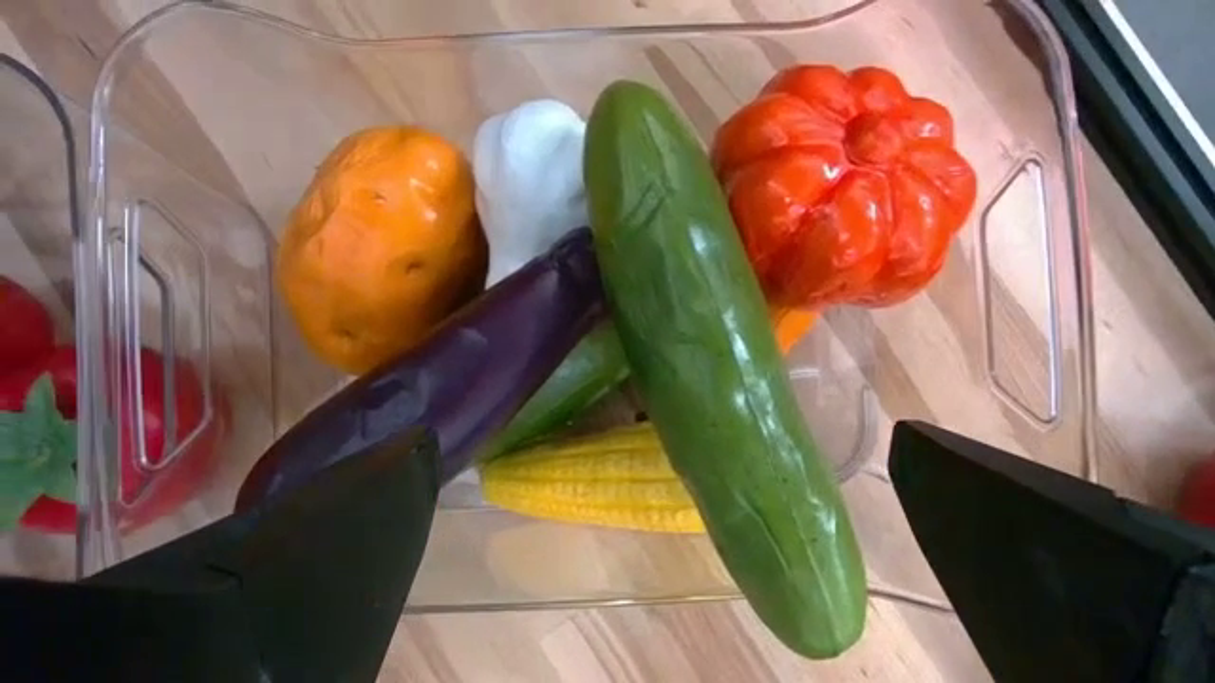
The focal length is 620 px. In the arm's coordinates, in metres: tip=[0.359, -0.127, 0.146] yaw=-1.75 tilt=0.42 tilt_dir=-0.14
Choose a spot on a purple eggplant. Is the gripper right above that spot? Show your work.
Purple eggplant: pixel (447, 387)
Going straight down, the gripper lands at: (660, 426)
Offset right in the image ~ -0.062 m
Offset up in the image ~ 0.010 m
Image right, in the arm's axes = (cos(yaw), sin(yaw)) = (cos(-1.75), sin(-1.75)) = (-0.178, -0.984)
Image up, in the arm's axes = (-sin(yaw), cos(yaw)) = (0.984, -0.178)
Move = offset right * image right + offset up * image up = -0.062 * (-0.178, -0.984) + 0.010 * (0.984, -0.178) = (0.021, 0.059) m
Target = tip + move = (0.359, -0.127) + (0.021, 0.059) = (0.380, -0.068) m
Length of the move = sqrt(0.021**2 + 0.059**2) = 0.063 m
Lined up (within 0.02 m)? 0.063 >= 0.02, so no
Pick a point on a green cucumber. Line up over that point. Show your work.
Green cucumber: pixel (712, 361)
Going straight down, the gripper lands at: (660, 426)
Offset right in the image ~ 0.013 m
Offset up in the image ~ 0.018 m
Image right, in the arm's axes = (cos(yaw), sin(yaw)) = (cos(-1.75), sin(-1.75)) = (-0.178, -0.984)
Image up, in the arm's axes = (-sin(yaw), cos(yaw)) = (0.984, -0.178)
Move = offset right * image right + offset up * image up = 0.013 * (-0.178, -0.984) + 0.018 * (0.984, -0.178) = (0.015, -0.016) m
Target = tip + move = (0.359, -0.127) + (0.015, -0.016) = (0.374, -0.143) m
Length of the move = sqrt(0.015**2 + (-0.016)**2) = 0.022 m
Lined up before moving (within 0.02 m)? 0.022 >= 0.02, so no
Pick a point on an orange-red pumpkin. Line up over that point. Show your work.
Orange-red pumpkin: pixel (845, 181)
Going straight down, the gripper lands at: (660, 426)
Offset right in the image ~ 0.052 m
Offset up in the image ~ 0.069 m
Image right, in the arm's axes = (cos(yaw), sin(yaw)) = (cos(-1.75), sin(-1.75)) = (-0.178, -0.984)
Image up, in the arm's axes = (-sin(yaw), cos(yaw)) = (0.984, -0.178)
Move = offset right * image right + offset up * image up = 0.052 * (-0.178, -0.984) + 0.069 * (0.984, -0.178) = (0.059, -0.063) m
Target = tip + move = (0.359, -0.127) + (0.059, -0.063) = (0.418, -0.190) m
Length of the move = sqrt(0.059**2 + (-0.063)**2) = 0.086 m
Lined up before moving (within 0.02 m)? 0.086 >= 0.02, so no
